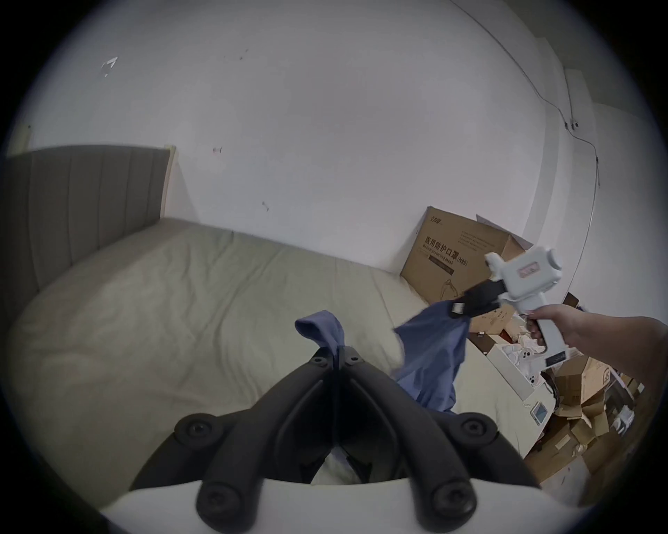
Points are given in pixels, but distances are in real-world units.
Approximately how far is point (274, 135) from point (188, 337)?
0.925 metres

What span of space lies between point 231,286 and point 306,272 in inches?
12.96

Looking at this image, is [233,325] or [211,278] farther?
[211,278]

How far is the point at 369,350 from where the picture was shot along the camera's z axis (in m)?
0.478

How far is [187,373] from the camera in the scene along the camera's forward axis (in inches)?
9.55

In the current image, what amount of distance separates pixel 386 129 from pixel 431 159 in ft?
1.150

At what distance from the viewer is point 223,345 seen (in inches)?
13.15

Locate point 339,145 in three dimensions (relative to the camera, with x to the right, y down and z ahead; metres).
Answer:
(0.024, -0.625, 0.886)

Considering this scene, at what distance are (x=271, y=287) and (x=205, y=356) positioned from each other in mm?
327

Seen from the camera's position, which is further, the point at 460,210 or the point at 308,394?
the point at 460,210

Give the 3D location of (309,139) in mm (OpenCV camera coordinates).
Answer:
(-121, -636, 844)

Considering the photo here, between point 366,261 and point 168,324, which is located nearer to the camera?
point 168,324

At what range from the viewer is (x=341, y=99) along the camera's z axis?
0.777 m

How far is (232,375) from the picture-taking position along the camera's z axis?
0.938ft

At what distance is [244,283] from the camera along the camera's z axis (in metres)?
0.555

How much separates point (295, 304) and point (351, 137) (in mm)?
866

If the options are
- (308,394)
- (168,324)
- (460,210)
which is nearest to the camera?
(308,394)

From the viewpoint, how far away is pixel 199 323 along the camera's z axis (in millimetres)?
354

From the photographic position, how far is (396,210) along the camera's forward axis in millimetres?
1105

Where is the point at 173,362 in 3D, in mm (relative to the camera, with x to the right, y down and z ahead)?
(-283, 166, 246)

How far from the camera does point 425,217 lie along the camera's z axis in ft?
3.798

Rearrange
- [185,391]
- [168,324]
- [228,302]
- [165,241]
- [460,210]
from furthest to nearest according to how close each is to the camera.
[460,210] → [165,241] → [228,302] → [168,324] → [185,391]

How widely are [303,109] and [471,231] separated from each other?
40.16 inches
